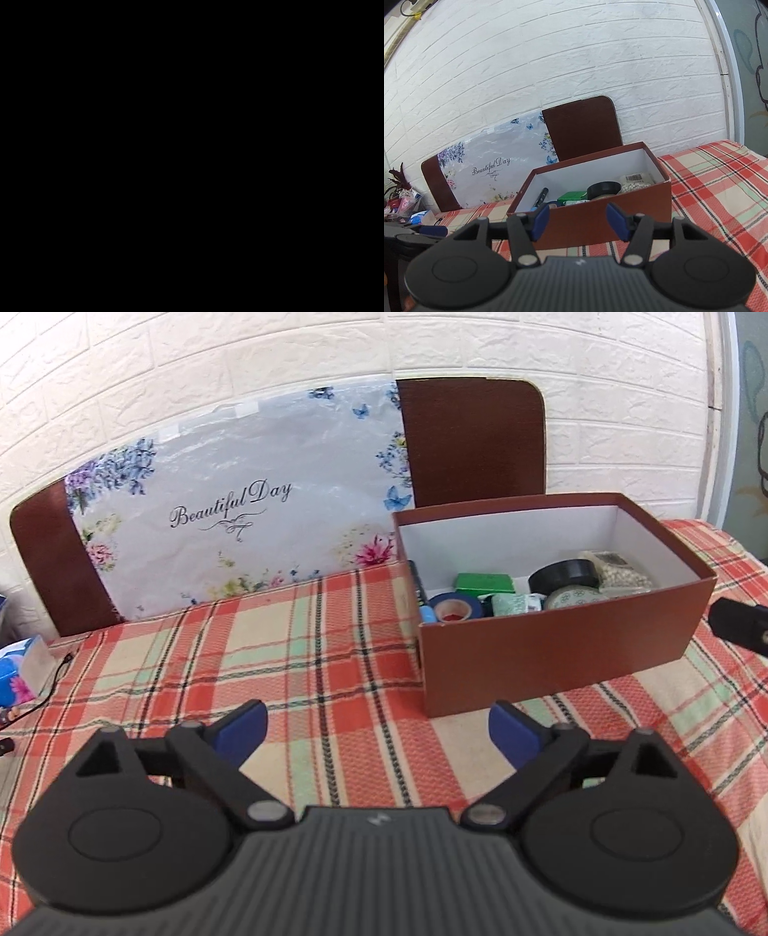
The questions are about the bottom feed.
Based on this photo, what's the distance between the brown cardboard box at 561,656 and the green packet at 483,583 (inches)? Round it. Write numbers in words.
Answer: Five inches.
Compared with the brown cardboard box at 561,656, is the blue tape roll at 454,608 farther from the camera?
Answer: Yes.
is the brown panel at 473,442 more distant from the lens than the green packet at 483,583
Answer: Yes.
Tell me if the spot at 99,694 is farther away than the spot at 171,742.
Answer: Yes.
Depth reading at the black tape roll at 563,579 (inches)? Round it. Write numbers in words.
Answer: Thirteen inches.
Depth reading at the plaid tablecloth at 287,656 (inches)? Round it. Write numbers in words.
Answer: Fourteen inches.
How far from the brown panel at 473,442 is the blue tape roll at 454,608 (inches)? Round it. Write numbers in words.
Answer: Ten inches.
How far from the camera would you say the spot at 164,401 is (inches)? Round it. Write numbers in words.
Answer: Thirteen inches.
